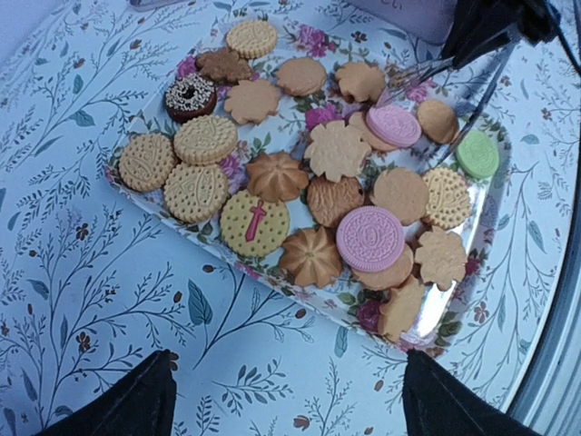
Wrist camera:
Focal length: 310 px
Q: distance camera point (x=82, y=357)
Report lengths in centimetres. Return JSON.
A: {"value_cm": 19.2}
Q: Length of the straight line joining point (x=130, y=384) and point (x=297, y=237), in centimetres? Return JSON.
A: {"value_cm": 15.0}
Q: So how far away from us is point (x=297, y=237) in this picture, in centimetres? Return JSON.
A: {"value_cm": 20.7}
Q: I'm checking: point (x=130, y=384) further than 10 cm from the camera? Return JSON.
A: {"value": false}
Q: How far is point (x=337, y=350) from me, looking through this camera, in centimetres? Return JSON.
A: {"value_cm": 19.6}
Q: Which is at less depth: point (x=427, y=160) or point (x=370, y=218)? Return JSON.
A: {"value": "point (x=370, y=218)"}
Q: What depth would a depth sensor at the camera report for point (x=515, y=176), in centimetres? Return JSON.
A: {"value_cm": 22.9}
